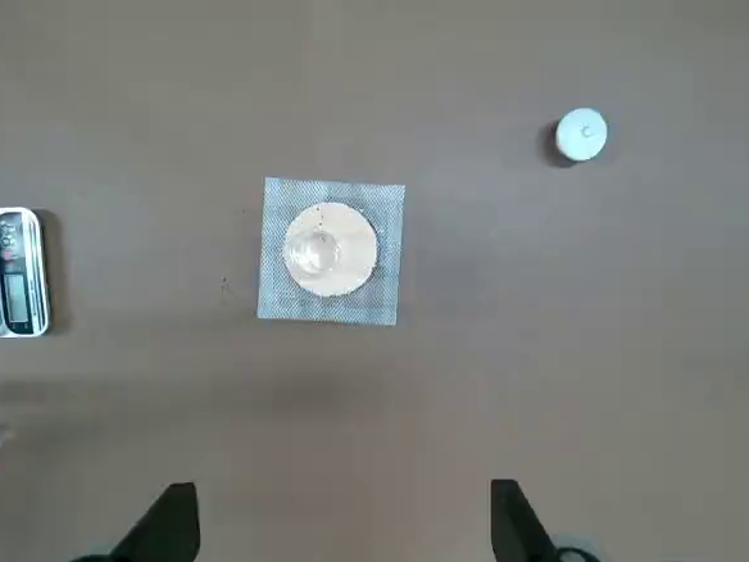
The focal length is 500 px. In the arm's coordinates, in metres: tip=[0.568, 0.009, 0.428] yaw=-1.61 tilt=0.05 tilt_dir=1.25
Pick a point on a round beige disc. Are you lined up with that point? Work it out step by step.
Round beige disc: pixel (330, 246)
Spot straight below the gripper: (386, 319)
Error right in the picture ≈ -0.045 m
Error up in the picture ≈ 0.080 m
Picture right, in the arm's axes = (cos(yaw), sin(yaw)) = (cos(-1.61), sin(-1.61)) = (-0.039, -0.999)
Picture up, in the arm's axes = (-sin(yaw), cos(yaw)) = (0.999, -0.039)
Move = error right · picture right + error up · picture up = -0.045 · (-0.039, -0.999) + 0.080 · (0.999, -0.039) = (0.082, 0.042) m
New position = tip + move = (0.568, 0.009) + (0.082, 0.042) = (0.650, 0.051) m
Distance to move = √(0.082² + 0.042²) = 0.092 m
Lined up (within 0.02 m)? 0.092 ≥ 0.02, so no
